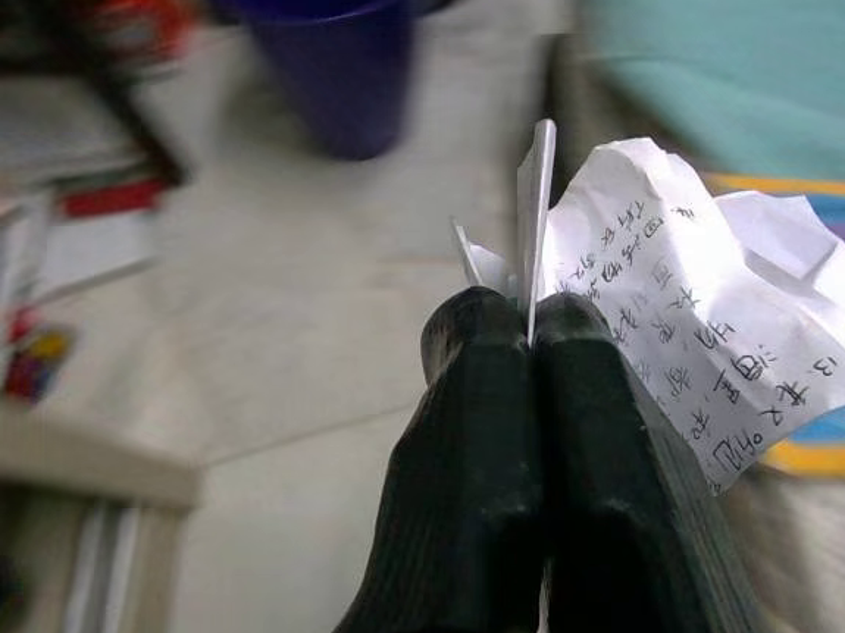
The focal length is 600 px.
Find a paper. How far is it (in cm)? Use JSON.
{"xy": [729, 300], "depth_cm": 10.2}
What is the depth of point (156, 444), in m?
0.79
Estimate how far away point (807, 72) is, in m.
0.43
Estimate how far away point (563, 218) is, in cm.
11.9
